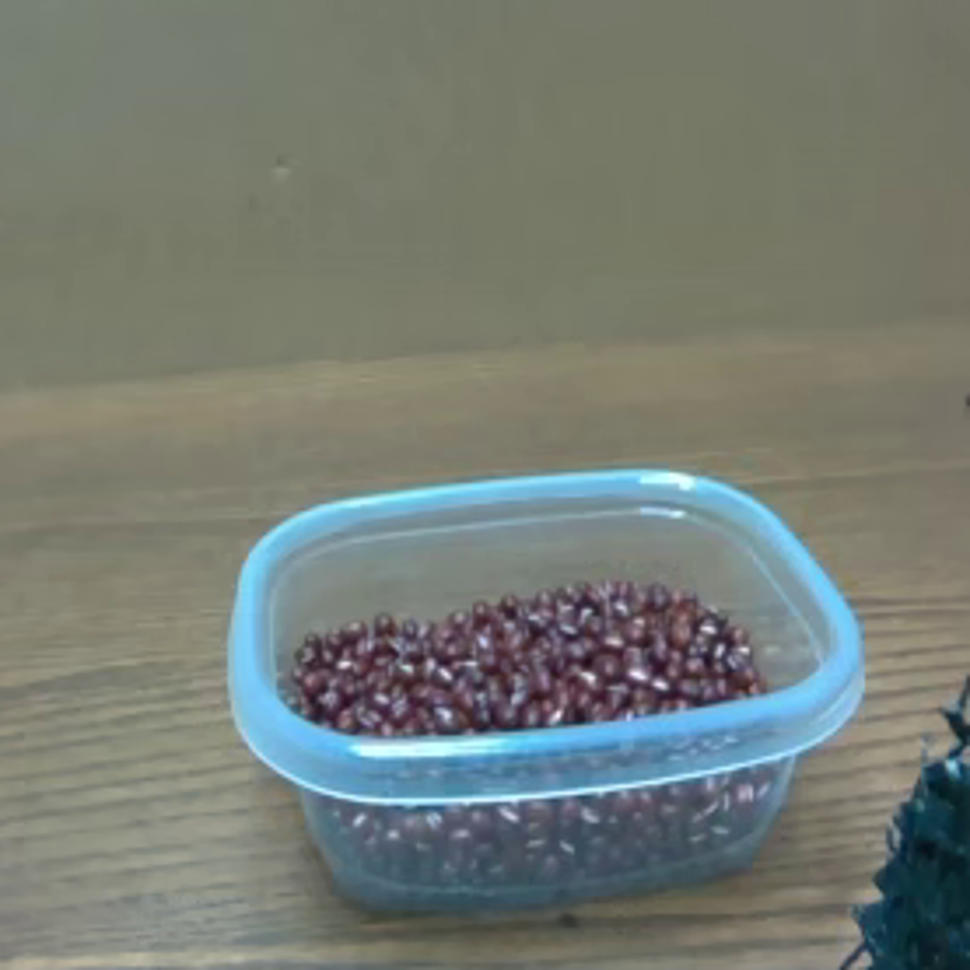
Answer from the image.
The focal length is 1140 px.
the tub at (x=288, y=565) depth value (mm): 333
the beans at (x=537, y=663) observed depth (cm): 32.6
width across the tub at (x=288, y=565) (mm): 151
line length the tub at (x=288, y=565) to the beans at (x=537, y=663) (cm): 7.7
